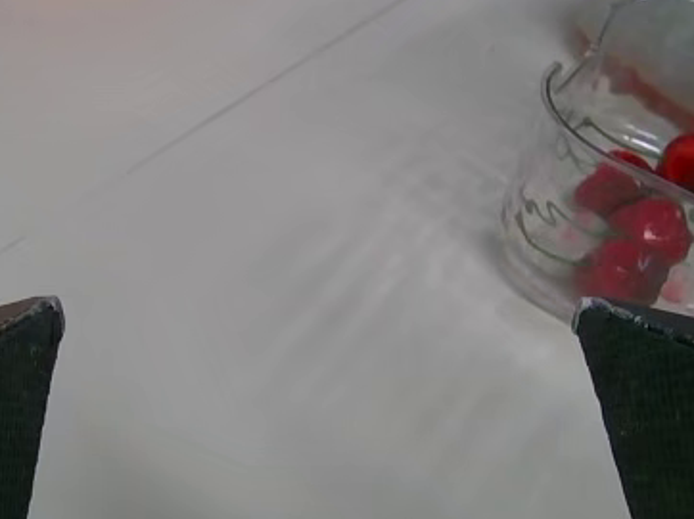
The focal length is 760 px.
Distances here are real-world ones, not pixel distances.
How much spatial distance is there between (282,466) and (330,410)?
28 millimetres

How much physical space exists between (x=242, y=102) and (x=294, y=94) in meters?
0.028

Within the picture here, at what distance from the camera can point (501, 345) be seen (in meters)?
0.286

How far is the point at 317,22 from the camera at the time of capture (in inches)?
17.16

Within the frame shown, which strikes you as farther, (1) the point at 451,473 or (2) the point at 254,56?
(2) the point at 254,56

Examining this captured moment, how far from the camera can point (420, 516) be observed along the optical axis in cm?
22.8

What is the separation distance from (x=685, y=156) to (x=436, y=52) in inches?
5.67

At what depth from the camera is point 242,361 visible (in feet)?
0.850

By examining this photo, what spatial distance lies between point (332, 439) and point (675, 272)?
0.442 ft

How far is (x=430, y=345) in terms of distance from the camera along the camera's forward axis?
28.0 centimetres

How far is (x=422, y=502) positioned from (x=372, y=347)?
6.1 centimetres

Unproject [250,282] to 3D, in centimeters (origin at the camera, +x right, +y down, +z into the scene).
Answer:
(-3.7, 0.9, 28.6)

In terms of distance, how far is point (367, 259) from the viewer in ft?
1.004

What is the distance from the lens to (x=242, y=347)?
26.3 cm

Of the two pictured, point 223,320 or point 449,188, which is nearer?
point 223,320

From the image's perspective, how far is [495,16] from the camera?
470mm

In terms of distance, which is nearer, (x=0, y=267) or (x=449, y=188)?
(x=0, y=267)

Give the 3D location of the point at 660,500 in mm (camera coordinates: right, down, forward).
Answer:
(34, 27, 87)

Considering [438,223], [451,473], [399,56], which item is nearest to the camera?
[451,473]

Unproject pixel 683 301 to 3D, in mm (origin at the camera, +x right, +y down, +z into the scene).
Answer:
(119, 15, 284)

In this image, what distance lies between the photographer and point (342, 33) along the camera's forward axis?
16.95 inches

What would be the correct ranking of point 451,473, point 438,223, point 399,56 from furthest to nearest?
point 399,56
point 438,223
point 451,473

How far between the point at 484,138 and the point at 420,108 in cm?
3.6
